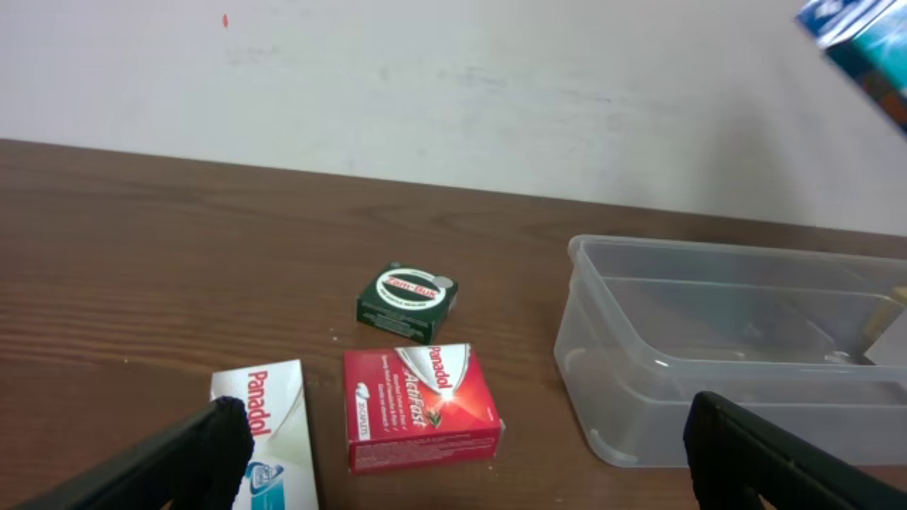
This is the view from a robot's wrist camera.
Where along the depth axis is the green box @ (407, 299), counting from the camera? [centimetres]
Depth: 36.0 cm.
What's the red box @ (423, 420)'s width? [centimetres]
Best guess: 8.4 cm.
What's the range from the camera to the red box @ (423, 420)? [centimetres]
Maybe 26.1 cm.
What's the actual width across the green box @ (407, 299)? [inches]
It's about 2.7 in across.
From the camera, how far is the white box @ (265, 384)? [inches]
The camera is 10.5 in from the white box @ (265, 384).
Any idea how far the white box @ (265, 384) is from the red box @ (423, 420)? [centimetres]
Somewhere around 9.4 cm.
